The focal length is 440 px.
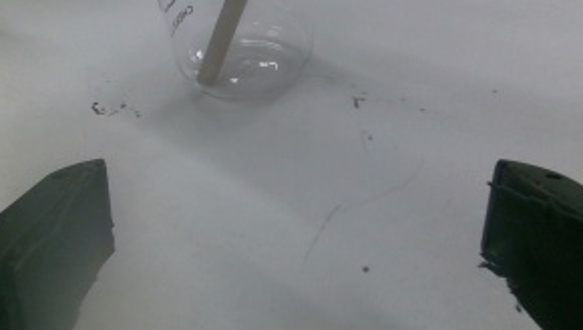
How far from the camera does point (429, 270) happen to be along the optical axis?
0.16m

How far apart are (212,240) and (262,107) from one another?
0.265 ft

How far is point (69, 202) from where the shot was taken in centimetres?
7.2

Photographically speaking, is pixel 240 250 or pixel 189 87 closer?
pixel 240 250

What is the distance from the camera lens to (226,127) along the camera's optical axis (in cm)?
21.2

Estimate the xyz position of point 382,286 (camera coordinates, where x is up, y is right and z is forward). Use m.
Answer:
(-0.042, 0.031, 0.154)

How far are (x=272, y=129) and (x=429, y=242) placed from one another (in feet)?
0.29

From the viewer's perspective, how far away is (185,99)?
0.752ft

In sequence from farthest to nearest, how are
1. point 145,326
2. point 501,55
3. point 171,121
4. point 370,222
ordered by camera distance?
1. point 501,55
2. point 171,121
3. point 370,222
4. point 145,326

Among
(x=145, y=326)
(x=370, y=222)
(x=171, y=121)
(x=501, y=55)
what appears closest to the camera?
(x=145, y=326)

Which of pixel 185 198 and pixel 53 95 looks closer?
pixel 185 198

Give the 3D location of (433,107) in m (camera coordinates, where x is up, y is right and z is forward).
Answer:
(0.028, 0.068, 0.217)

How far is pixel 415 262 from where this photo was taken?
0.16 m

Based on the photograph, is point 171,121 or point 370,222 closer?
point 370,222

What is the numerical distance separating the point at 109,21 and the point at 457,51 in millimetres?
226

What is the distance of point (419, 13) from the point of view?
0.28 m

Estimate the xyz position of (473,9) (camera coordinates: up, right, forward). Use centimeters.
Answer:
(10.0, 11.5, 28.4)

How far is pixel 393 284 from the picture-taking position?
0.507ft

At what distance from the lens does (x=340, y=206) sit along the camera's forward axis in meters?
0.18

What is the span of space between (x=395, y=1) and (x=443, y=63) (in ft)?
0.26

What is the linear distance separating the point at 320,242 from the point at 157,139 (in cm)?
9.5

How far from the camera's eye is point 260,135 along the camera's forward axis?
8.18 inches

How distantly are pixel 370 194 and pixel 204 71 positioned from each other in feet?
0.34
